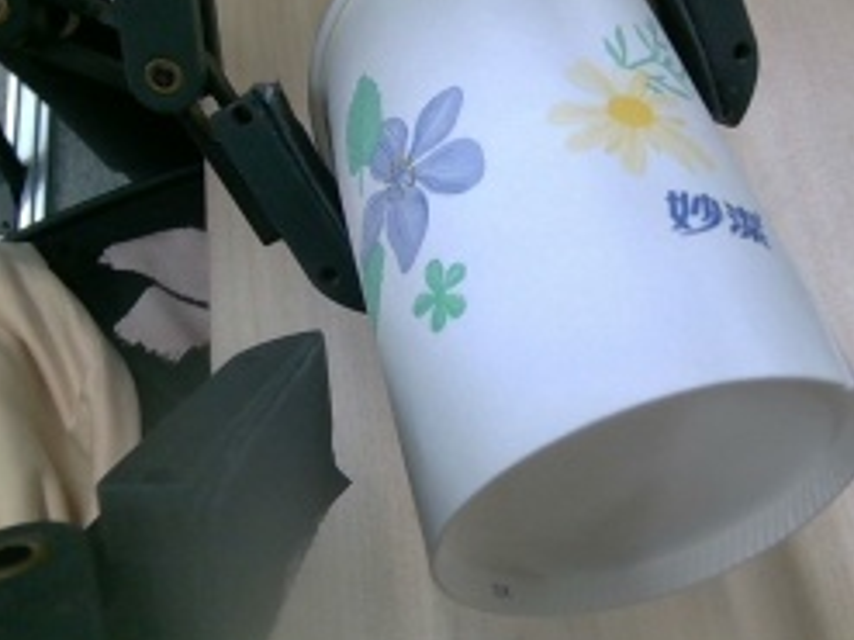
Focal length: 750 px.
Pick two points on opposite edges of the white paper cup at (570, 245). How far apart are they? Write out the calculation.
Actual span ≈ 4.7 cm
Edges: (381, 351), (729, 158)
Apparent span = √((729 − 381)² + (351 − 158)²) = 398 px
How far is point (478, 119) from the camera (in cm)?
8.9
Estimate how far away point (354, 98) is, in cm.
10.4
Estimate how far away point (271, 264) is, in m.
0.201
